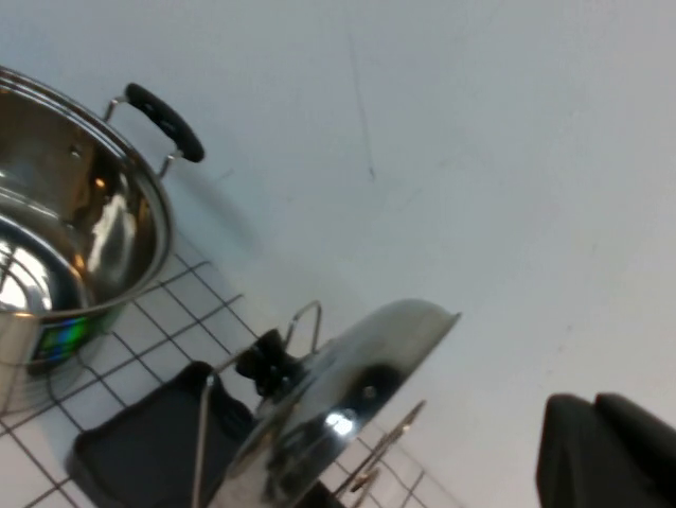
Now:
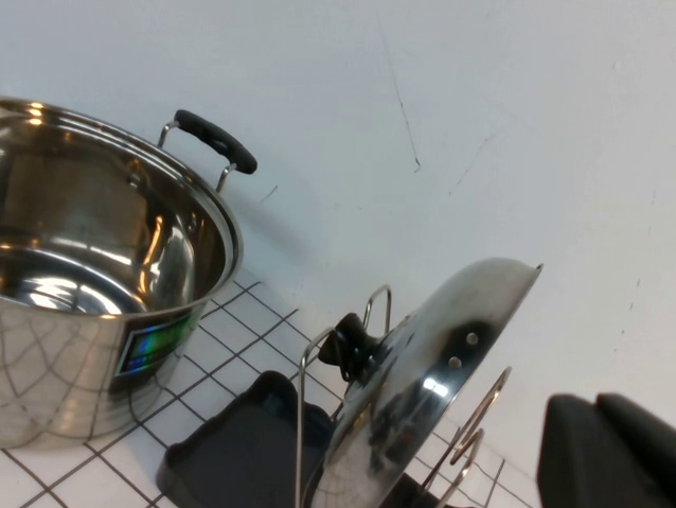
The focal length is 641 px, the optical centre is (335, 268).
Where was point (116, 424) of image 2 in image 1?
[31, 403]
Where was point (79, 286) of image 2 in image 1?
[14, 249]
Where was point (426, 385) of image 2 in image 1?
[329, 420]
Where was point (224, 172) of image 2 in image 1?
[168, 158]
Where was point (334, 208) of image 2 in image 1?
[287, 199]
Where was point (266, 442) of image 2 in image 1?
[184, 432]
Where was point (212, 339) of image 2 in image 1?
[146, 319]
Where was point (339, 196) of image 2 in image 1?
[294, 188]
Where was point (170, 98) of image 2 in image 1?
[132, 62]
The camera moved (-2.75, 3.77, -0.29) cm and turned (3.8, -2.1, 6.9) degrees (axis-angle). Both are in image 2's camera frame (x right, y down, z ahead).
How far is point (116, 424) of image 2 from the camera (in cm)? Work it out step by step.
Match in image 1: (31, 403)
Lens distortion: small
Without the rotation = (31, 403) rotated by (-3.8, 2.1, -6.9) degrees = (75, 480)
Shift in y = 480 − 424 = 56 px
Pixels from centre = 480 − 268 = 212 px
Depth = (focal length × move down − pixels from centre × move ahead) / shift = (641 × 3.77 − 212 × (-0.29)) / 56 = (2416.57 − (-61.48)) / 56 = 2478.05 / 56 = 44.3 cm
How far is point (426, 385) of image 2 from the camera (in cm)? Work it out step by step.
Match in image 1: (329, 420)
Lens distortion: small
Without the rotation = (329, 420) rotated by (-3.8, 2.1, -6.9) degrees = (374, 464)
Shift in y = 464 − 385 = 79 px
Pixels from centre = 464 − 268 = 196 px
Depth = (focal length × move down − pixels from centre × move ahead) / shift = (641 × 3.77 − 196 × (-0.29)) / 79 = (2416.57 − (-56.84)) / 79 = 2473.41 / 79 = 31.3 cm
